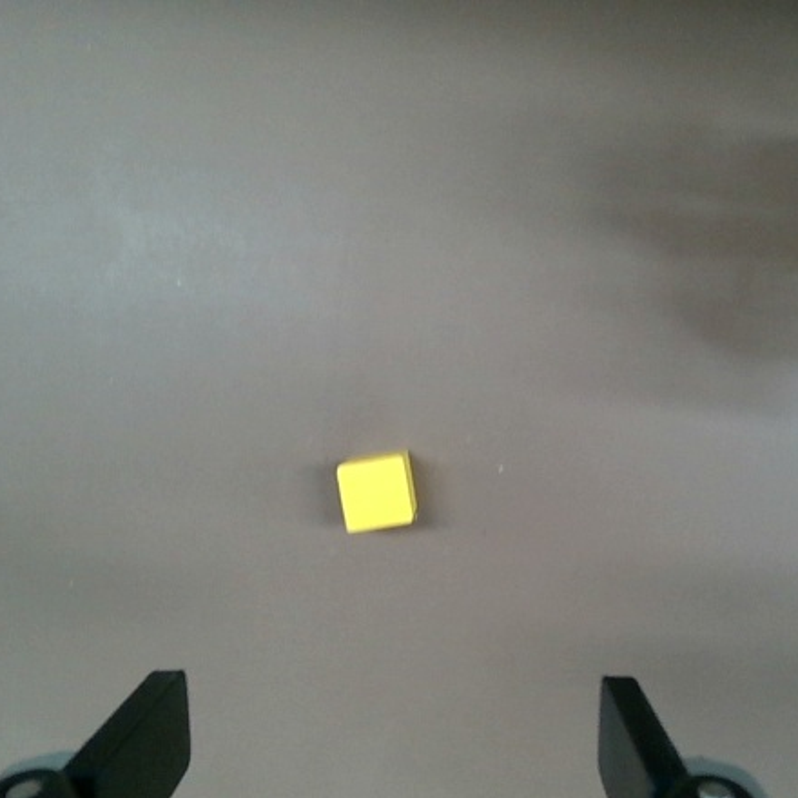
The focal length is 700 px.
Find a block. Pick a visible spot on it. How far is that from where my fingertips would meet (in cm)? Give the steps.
Where the fingertips would meet: at (400, 693), depth ≈ 16.4 cm
Block: at (376, 485), depth ≈ 51.1 cm
Ahead = object depth - fingertip depth = 51.1 - 16.4 = 34.7 cm
Right of the fingertips ≈ -4.1 cm
Down from the fingertips ≈ -2.6 cm
Distance = sqrt(ahead^2 + right^2 + down^2) = sqrt(34.7^2 + (-4.1)^2 + (-2.6)^2) = 35.0 cm
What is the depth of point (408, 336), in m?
0.550
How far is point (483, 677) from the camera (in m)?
0.571
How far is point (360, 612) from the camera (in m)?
0.570
